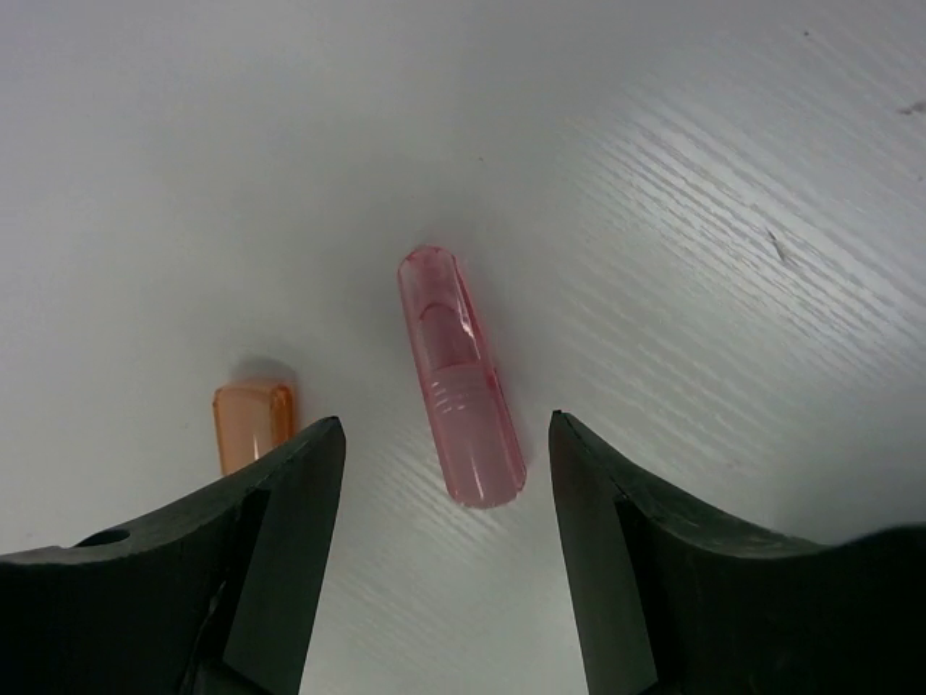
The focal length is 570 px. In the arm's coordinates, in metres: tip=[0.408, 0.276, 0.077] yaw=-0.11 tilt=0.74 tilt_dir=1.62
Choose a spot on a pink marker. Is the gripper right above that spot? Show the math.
Pink marker: at (465, 401)
Spot straight below the gripper: (466, 397)
Error right in the image ≈ 0.000 m
Error up in the image ≈ -0.001 m
Image right, in the arm's axes = (cos(yaw), sin(yaw)) = (cos(-0.11), sin(-0.11)) = (0.994, -0.110)
Image up, in the arm's axes = (-sin(yaw), cos(yaw)) = (0.110, 0.994)
Move = error right × image right + error up × image up = 0.000 × (0.994, -0.110) + (-0.001) × (0.110, 0.994) = (0.000, -0.001) m
Goal = tip + move = (0.408, 0.276) + (0.000, -0.001) = (0.408, 0.275) m
Length of the move = √(0.000² + (-0.001)²) = 0.001 m
Lined up (within 0.02 m)? 0.001 < 0.02, so yes
